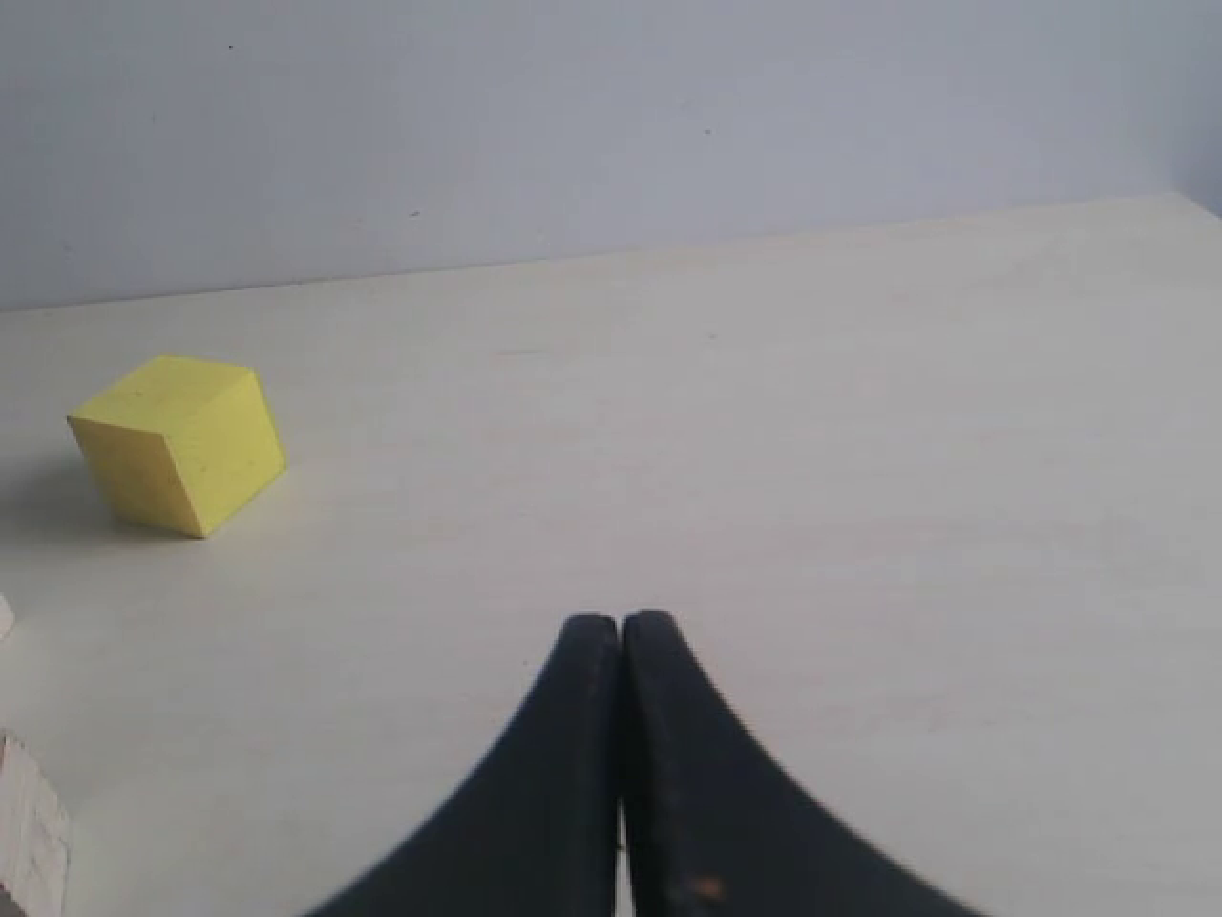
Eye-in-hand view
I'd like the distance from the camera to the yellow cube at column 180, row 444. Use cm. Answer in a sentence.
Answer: The distance between the lens and the yellow cube at column 180, row 444 is 42.3 cm.
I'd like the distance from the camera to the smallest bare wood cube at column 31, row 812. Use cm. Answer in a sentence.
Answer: The distance between the lens and the smallest bare wood cube at column 31, row 812 is 29.4 cm.
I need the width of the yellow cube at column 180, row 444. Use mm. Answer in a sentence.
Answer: The span of the yellow cube at column 180, row 444 from edge to edge is 88 mm.
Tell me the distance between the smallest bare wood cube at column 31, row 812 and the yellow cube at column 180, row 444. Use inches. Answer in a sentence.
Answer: The smallest bare wood cube at column 31, row 812 and the yellow cube at column 180, row 444 are 6.7 in apart.
